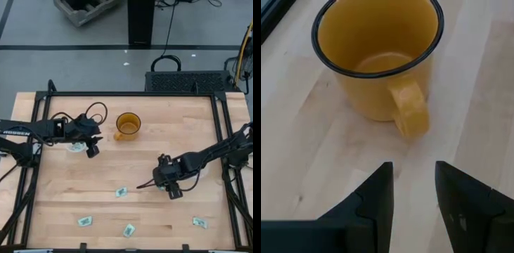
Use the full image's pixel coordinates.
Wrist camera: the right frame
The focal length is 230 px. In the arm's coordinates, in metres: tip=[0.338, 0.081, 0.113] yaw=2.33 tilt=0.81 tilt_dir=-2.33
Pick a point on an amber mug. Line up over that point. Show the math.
Amber mug: pixel (378, 59)
Spot straight below the gripper: (410, 205)
Offset right in the picture ≈ -0.033 m
Offset up in the picture ≈ 0.172 m
Picture right, in the arm's axes = (cos(yaw), sin(yaw)) = (cos(2.33), sin(2.33)) = (-0.688, 0.725)
Picture up, in the arm's axes = (-sin(yaw), cos(yaw)) = (-0.725, -0.688)
Move = offset right · picture right + offset up · picture up = -0.033 · (-0.688, 0.725) + 0.172 · (-0.725, -0.688) = (-0.102, -0.142) m
Goal = tip + move = (0.338, 0.081) + (-0.102, -0.142) = (0.236, -0.061) m
Distance to move = √((-0.102)² + (-0.142)²) = 0.175 m
Lined up before the move (within 0.02 m)? 0.175 ≥ 0.02, so no
